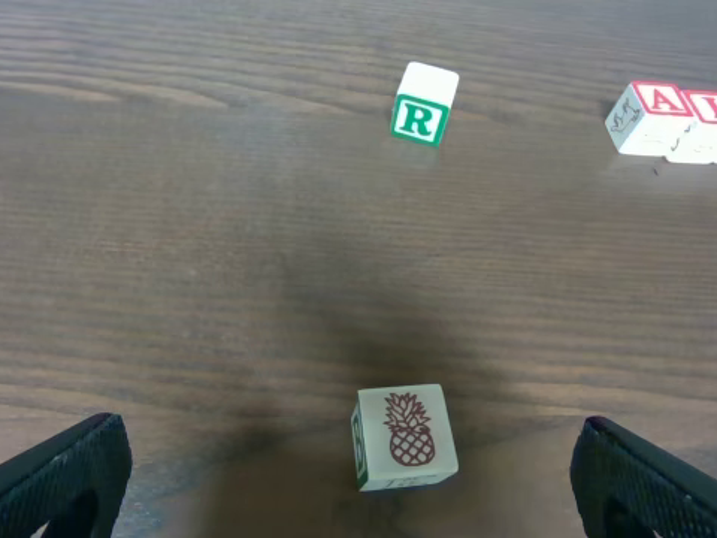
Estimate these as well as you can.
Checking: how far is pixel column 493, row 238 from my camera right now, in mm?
248 mm.
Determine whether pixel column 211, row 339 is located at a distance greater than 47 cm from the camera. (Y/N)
N.
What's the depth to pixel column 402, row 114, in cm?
27 cm.
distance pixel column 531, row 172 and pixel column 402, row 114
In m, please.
0.08 m.
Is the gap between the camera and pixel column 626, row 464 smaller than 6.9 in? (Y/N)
Y.
